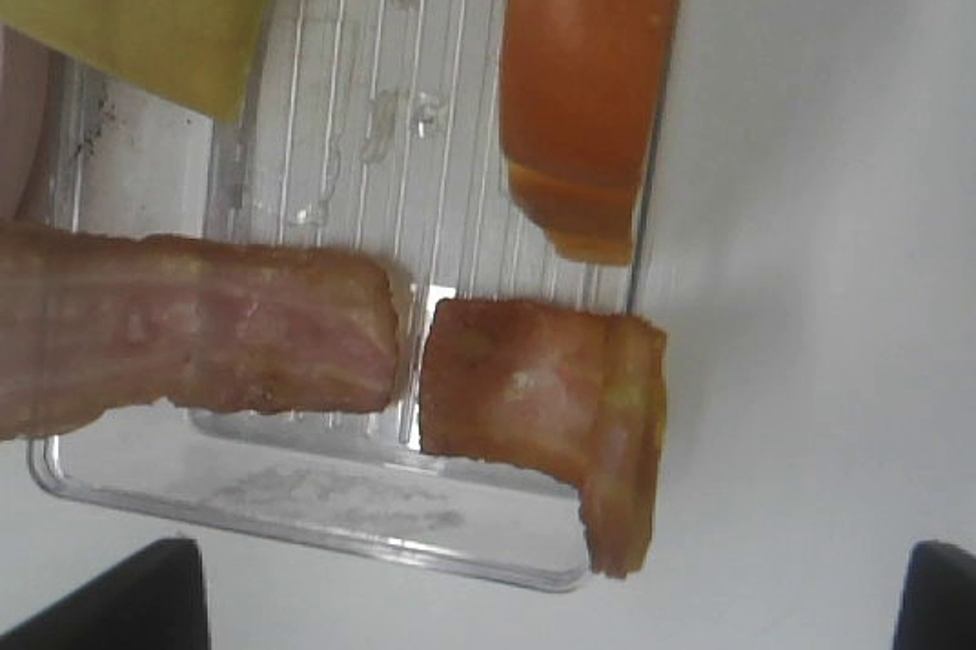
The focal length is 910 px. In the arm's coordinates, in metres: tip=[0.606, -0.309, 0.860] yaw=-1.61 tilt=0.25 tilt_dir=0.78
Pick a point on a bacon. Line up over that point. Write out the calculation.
Bacon: at (556, 390)
Spot straight below the gripper: (592, 503)
Gap right in the picture ~ -0.019 m
Gap up in the picture ~ 0.004 m
Picture right, in the arm's axes = (cos(yaw), sin(yaw)) = (cos(-1.61), sin(-1.61)) = (-0.039, -0.999)
Picture up, in the arm's axes = (-sin(yaw), cos(yaw)) = (0.999, -0.039)
Move = gap right * picture right + gap up * picture up = -0.019 * (-0.039, -0.999) + 0.004 * (0.999, -0.039) = (0.005, 0.019) m
Goal = tip + move = (0.606, -0.309) + (0.005, 0.019) = (0.611, -0.290) m
Length of the move = sqrt(0.005**2 + 0.019**2) = 0.01965 m
Lined up before the move (within 0.02 m)? 0.01965 < 0.02, so yes
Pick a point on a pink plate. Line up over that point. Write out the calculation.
Pink plate: at (10, 66)
Spot straight below the gripper: (592, 503)
Gap right in the picture ~ -0.154 m
Gap up in the picture ~ 0.082 m
Picture right, in the arm's axes = (cos(yaw), sin(yaw)) = (cos(-1.61), sin(-1.61)) = (-0.039, -0.999)
Picture up, in the arm's axes = (-sin(yaw), cos(yaw)) = (0.999, -0.039)
Move = gap right * picture right + gap up * picture up = -0.154 * (-0.039, -0.999) + 0.082 * (0.999, -0.039) = (0.088, 0.151) m
Goal = tip + move = (0.606, -0.309) + (0.088, 0.151) = (0.694, -0.158) m
Length of the move = sqrt(0.088**2 + 0.151**2) = 0.175 m
Lined up before the move (within 0.02 m)? 0.175 >= 0.02, so no
